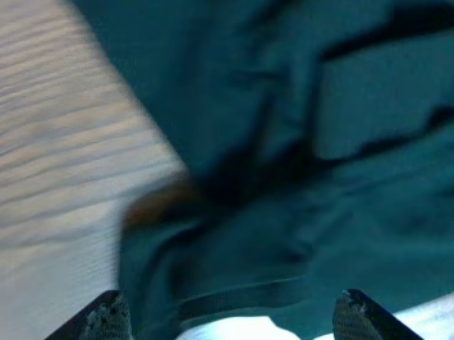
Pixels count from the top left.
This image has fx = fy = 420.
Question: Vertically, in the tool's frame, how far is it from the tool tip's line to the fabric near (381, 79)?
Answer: Up: 0.2 cm

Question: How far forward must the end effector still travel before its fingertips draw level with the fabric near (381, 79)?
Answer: ~20.3 cm

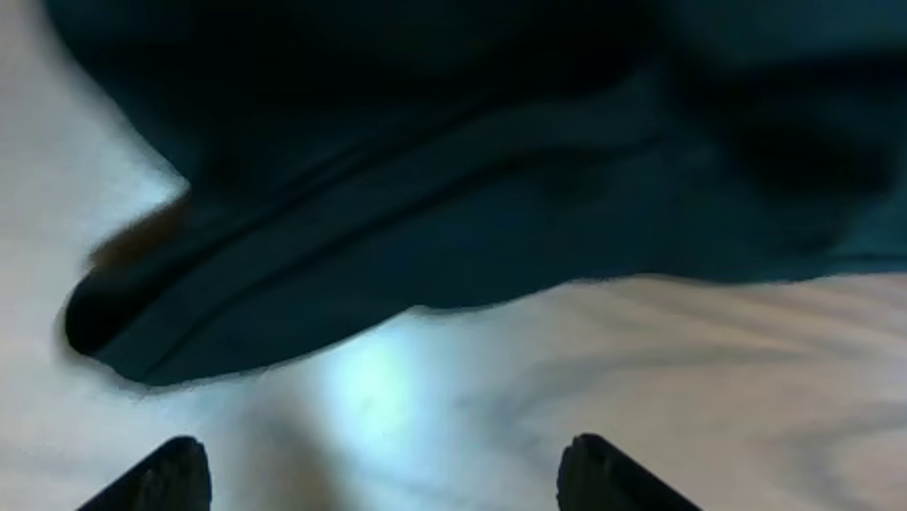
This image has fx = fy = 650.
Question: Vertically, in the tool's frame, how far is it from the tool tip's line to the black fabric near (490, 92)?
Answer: Up: 3.7 cm

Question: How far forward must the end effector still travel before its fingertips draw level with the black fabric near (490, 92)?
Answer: ~8.1 cm

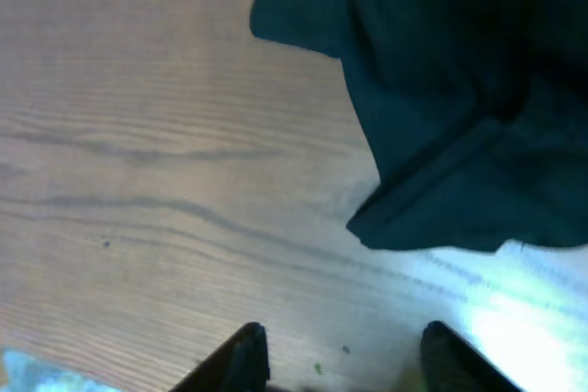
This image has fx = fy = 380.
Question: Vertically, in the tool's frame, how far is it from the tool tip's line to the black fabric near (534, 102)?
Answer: Up: 3.5 cm

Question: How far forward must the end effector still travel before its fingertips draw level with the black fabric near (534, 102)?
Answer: ~13.8 cm

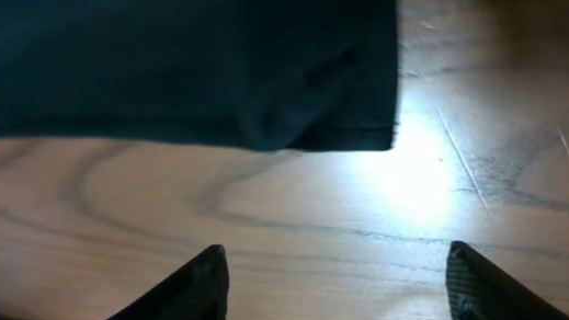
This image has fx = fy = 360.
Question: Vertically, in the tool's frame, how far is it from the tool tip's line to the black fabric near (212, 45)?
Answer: Up: 4.8 cm

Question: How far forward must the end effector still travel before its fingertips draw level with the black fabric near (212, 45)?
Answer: ~6.9 cm

